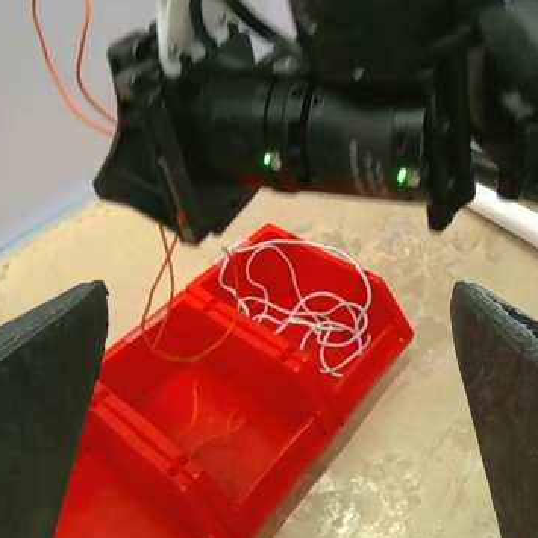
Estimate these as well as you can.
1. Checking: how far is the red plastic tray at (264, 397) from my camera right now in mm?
Approx. 519 millimetres
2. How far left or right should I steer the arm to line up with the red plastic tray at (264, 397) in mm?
31 millimetres to the left
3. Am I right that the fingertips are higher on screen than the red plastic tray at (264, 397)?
Yes
